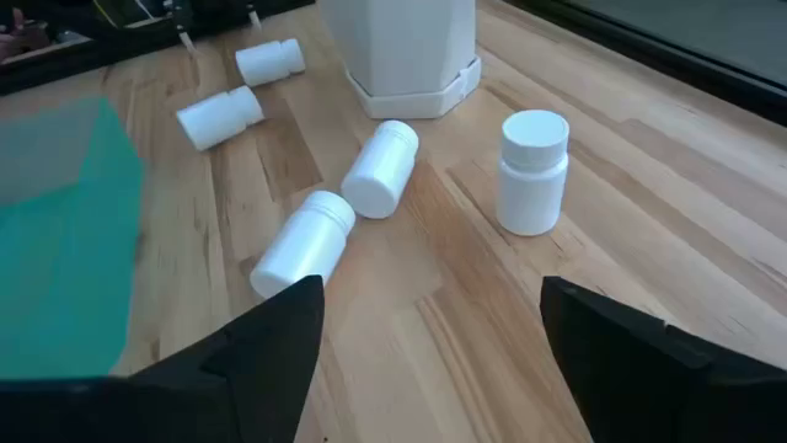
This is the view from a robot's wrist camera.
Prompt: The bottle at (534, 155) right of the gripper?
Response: Yes.

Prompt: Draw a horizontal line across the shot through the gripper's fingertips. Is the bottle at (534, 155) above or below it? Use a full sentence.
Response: The bottle at (534, 155) appears above the gripper's fingertips in the shot.

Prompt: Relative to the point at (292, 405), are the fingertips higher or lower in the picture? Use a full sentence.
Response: In the picture, the fingertips appear higher than the point at (292, 405).

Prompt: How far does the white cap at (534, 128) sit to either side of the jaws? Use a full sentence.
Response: The lateral shift required before the jaws line up with the white cap at (534, 128) is 6.3 centimetres right.

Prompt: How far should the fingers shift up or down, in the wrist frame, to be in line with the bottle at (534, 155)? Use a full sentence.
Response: In the wrist camera image, the vertical offset of the bottle at (534, 155) from the gripper's pointing line is 1.5 centimetres up.

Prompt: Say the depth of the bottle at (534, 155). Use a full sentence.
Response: In this image, the depth of the bottle at (534, 155) is roughly 21.1 centimetres.

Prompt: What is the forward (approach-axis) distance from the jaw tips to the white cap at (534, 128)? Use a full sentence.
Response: The axial distance from the jaws to the white cap at (534, 128) is 12.7 centimetres.

